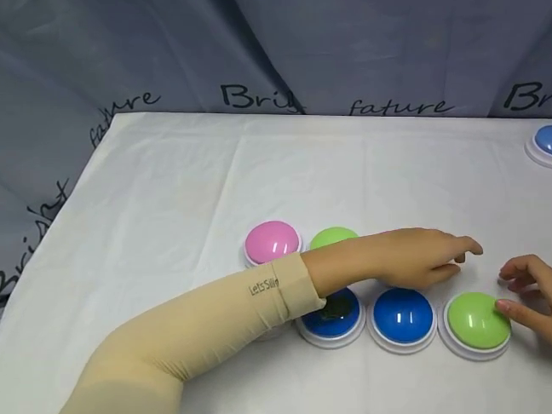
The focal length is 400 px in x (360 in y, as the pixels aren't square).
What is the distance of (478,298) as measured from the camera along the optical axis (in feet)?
1.540

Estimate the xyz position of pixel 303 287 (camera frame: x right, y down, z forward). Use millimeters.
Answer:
(27, 84, 395)

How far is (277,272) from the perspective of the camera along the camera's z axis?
0.401 metres

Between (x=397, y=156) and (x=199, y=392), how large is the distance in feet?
1.514

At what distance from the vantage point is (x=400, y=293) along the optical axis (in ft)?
1.677

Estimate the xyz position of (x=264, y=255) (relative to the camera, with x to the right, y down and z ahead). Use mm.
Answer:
(-13, 72, 569)

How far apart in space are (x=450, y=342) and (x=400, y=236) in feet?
0.507

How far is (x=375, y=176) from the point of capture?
0.631 meters

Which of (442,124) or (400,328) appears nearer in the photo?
(400,328)

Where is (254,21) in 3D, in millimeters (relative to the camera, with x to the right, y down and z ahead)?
(-32, -299, 579)

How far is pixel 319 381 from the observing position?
483 mm

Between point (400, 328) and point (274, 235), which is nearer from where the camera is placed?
point (400, 328)

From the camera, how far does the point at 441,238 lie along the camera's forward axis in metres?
0.443

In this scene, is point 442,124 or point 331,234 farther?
point 442,124

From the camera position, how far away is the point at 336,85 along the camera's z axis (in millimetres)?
676

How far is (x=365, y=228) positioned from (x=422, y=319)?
0.157 meters

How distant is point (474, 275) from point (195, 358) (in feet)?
1.180

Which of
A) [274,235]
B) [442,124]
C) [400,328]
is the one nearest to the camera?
[400,328]

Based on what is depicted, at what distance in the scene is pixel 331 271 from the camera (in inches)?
15.80

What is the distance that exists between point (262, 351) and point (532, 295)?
35.2 cm

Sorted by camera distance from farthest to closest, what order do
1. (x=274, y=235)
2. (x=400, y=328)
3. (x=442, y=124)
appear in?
(x=442, y=124), (x=274, y=235), (x=400, y=328)

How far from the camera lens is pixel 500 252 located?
52.3 centimetres

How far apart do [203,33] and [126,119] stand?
0.268 m
